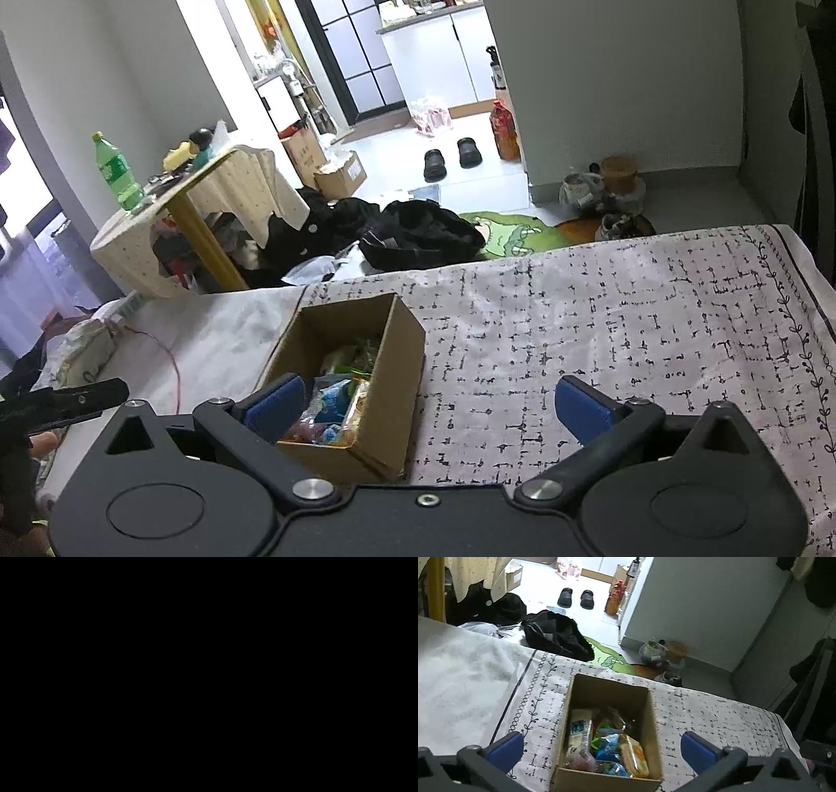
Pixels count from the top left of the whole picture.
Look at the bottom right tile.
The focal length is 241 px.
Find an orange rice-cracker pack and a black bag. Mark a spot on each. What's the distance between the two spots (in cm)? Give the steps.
Orange rice-cracker pack: at (635, 756), depth ≈ 37.4 cm
Black bag: at (557, 635), depth ≈ 118.8 cm
Offset in the image plane ≈ 43.7 cm
Depth offset = 118.8 - 37.4 = 81.4 cm
Straight-line distance = sqrt(offset in the image plane^2 + depth offset^2) = sqrt(43.7^2 + 81.4^2) = 92.4 cm
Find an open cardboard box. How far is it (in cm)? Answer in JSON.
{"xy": [606, 781], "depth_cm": 31.1}
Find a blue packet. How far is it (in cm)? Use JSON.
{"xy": [609, 743], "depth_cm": 37.9}
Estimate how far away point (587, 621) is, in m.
1.759
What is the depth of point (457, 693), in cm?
44.1
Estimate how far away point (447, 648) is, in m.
0.521
